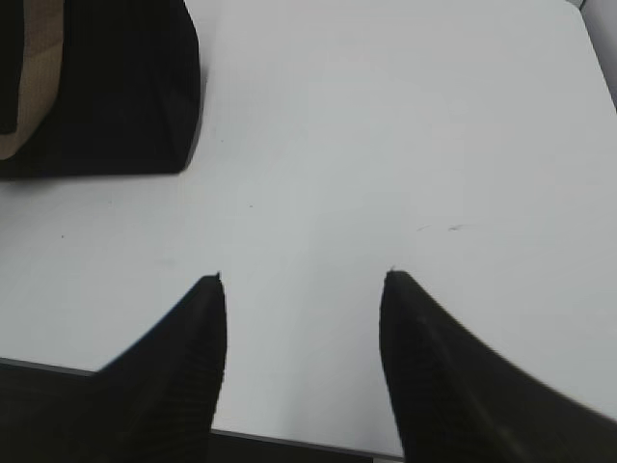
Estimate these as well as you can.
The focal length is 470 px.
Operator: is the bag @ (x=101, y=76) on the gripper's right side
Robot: No
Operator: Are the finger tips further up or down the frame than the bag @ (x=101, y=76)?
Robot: Down
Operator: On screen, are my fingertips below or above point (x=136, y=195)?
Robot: Below
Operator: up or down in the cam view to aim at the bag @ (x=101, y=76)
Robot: Up
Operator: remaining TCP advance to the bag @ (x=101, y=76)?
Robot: ~25.8 cm
